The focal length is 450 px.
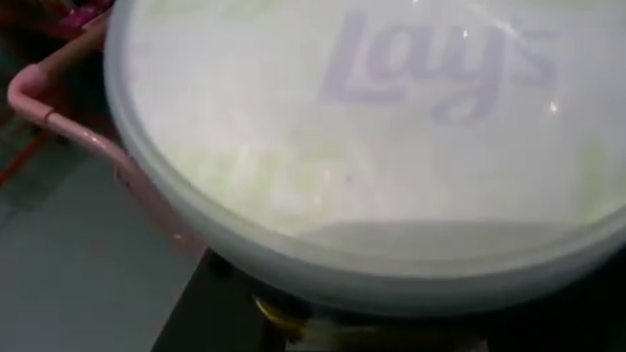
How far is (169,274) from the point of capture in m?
1.448

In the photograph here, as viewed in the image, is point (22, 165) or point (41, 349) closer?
point (41, 349)

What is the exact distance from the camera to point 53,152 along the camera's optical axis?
1884 mm

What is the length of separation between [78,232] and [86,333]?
38.8 centimetres

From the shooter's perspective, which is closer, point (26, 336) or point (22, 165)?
point (26, 336)

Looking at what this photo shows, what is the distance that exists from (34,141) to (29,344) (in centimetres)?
89.1

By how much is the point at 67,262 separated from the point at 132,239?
0.731 ft

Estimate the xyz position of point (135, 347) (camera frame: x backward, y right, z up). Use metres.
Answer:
(-1.327, -0.505, -0.490)

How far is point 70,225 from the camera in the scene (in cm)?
163.9

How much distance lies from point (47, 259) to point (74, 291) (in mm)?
188

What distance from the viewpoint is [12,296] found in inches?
59.29

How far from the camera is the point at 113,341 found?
134.8 cm

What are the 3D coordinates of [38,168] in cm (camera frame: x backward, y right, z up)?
(-184.5, -108.8, 3.2)

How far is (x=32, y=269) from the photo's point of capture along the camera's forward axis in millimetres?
1556

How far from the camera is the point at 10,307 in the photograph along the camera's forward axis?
148.2 cm

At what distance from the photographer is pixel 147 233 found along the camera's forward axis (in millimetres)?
1547
